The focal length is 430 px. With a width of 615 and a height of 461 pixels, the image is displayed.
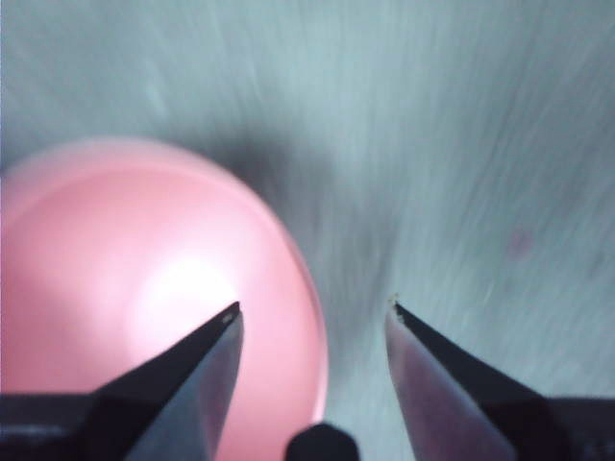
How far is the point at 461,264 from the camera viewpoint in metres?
0.221

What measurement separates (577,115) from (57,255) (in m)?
0.258

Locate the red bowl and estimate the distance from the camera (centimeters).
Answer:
[124, 288], 21.8 centimeters

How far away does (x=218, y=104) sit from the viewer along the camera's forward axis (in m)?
0.234

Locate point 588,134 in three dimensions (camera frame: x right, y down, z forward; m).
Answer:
(0.139, -0.048, 0.221)

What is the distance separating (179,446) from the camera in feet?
0.275

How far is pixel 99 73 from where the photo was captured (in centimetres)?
23.9

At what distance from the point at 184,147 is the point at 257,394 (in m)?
0.133

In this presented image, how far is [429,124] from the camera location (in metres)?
0.226

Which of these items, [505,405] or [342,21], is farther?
[342,21]

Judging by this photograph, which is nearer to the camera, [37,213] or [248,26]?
[37,213]

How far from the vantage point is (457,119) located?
0.740 ft

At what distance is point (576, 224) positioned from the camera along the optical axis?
0.218 metres

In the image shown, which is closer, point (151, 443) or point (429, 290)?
point (151, 443)

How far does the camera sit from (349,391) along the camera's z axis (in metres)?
0.221

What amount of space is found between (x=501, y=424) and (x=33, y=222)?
180 millimetres

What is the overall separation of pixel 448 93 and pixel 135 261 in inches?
7.09

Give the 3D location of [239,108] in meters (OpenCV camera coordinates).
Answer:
(-0.041, -0.065, 0.234)
